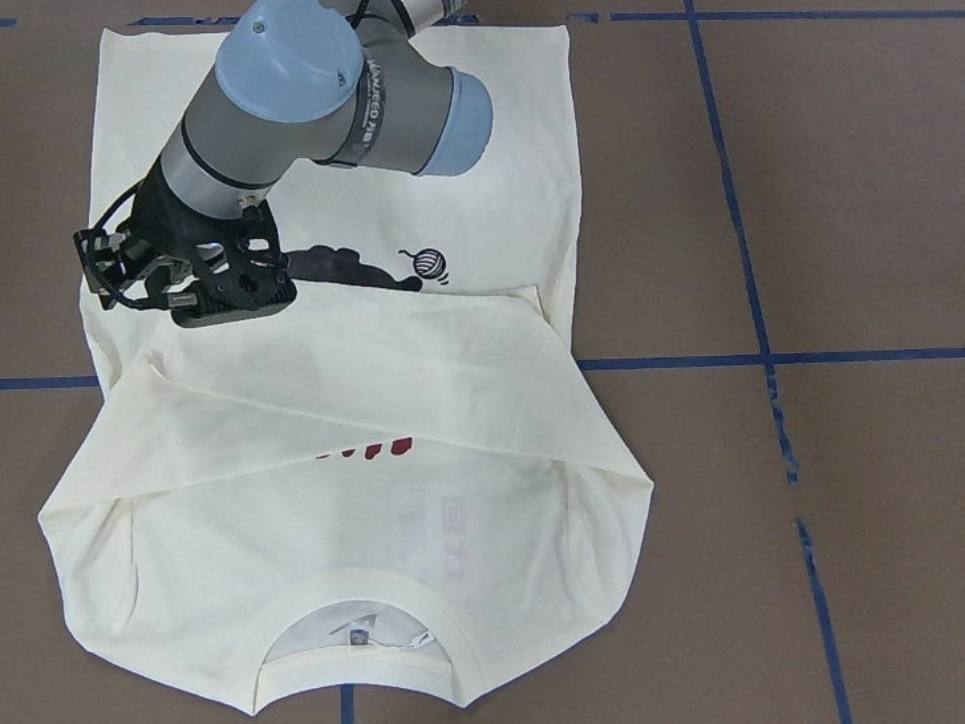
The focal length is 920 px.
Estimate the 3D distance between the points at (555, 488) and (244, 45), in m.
0.477
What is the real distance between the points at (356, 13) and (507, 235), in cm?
31.8
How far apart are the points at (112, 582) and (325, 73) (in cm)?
47.6
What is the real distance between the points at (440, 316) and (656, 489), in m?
0.243
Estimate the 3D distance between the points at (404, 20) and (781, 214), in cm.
46.8
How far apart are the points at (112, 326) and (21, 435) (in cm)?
12.0
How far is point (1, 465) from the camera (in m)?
0.785
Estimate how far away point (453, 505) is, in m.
0.787
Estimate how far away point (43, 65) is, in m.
0.959
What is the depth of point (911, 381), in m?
0.852
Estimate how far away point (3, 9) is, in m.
0.977
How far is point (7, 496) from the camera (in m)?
0.777
